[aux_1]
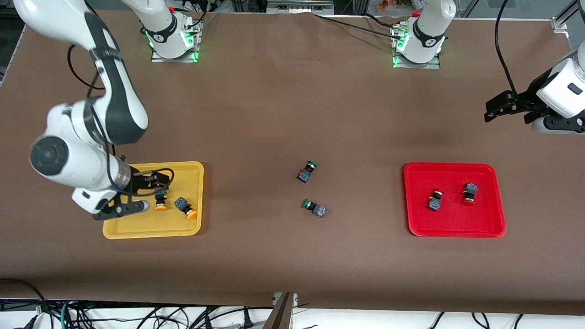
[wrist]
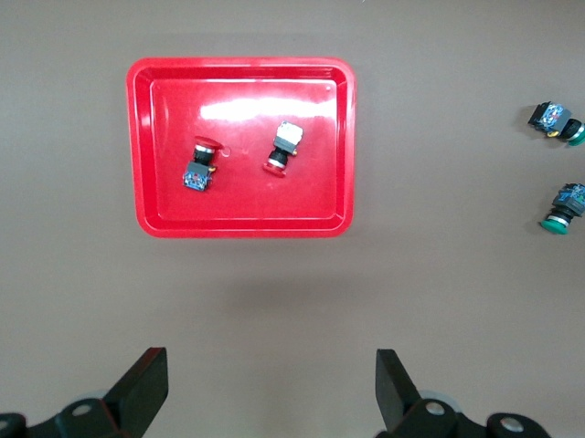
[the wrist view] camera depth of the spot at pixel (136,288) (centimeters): 59
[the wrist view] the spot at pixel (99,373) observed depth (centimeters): 61
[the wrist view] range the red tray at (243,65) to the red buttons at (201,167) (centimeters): 16
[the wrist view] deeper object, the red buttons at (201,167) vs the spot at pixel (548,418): spot at pixel (548,418)
